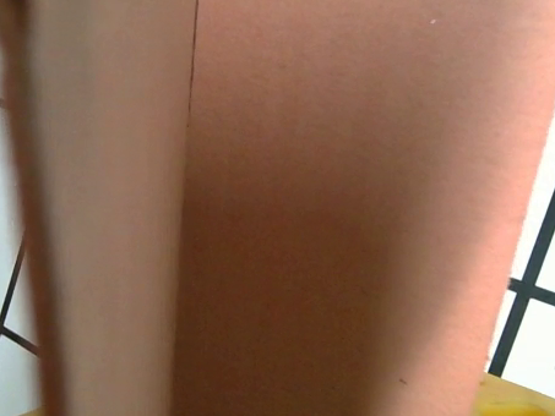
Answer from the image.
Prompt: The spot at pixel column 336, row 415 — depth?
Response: 6.3 cm or so.

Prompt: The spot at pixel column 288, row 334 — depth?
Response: 6.2 cm or so.

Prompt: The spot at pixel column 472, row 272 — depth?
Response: 5.6 cm or so.

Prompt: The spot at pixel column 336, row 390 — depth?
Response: 6.2 cm or so.

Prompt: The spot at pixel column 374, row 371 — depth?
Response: 6.0 cm or so.

